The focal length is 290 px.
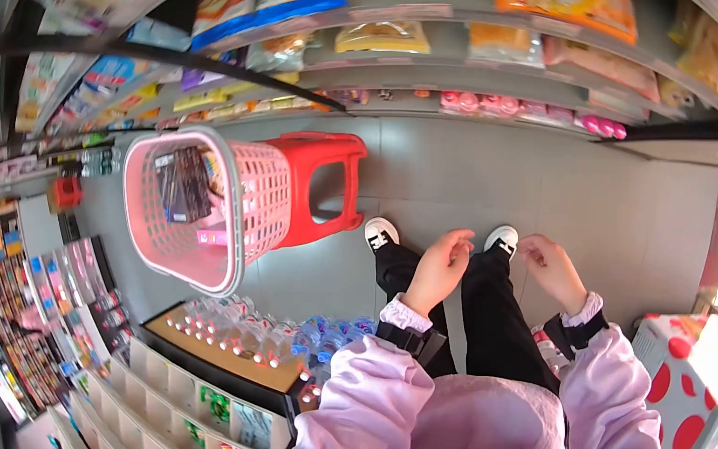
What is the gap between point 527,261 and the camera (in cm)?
35.6

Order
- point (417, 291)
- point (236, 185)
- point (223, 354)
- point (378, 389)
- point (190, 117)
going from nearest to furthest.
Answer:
1. point (378, 389)
2. point (417, 291)
3. point (236, 185)
4. point (190, 117)
5. point (223, 354)

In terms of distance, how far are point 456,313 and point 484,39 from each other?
27.72 inches

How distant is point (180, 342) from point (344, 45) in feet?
4.90

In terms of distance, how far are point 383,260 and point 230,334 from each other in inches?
32.26

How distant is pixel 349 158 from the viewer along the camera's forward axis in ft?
3.08

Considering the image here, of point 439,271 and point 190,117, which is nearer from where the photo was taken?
point 439,271

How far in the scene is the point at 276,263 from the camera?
1368 millimetres

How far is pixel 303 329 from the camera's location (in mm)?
1216

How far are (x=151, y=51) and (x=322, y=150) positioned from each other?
1.820ft

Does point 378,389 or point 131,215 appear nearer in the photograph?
point 378,389

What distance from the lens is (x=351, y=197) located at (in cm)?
96.5

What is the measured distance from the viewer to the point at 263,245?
552mm

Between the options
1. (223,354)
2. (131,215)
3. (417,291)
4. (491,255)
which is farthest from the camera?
(223,354)

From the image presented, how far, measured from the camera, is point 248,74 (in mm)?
480

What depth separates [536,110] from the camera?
669 millimetres

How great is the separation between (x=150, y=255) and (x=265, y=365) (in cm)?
72.9

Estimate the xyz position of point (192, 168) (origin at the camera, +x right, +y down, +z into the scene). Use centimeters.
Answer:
(-37.2, -12.5, 55.3)

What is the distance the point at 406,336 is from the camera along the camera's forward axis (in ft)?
1.09

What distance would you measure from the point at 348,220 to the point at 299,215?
0.29 metres

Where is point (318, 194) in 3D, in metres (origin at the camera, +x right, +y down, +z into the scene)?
(-0.172, -0.125, 1.209)

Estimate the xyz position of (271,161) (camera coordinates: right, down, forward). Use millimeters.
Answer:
(-178, -127, 556)

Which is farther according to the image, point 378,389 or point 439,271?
point 439,271
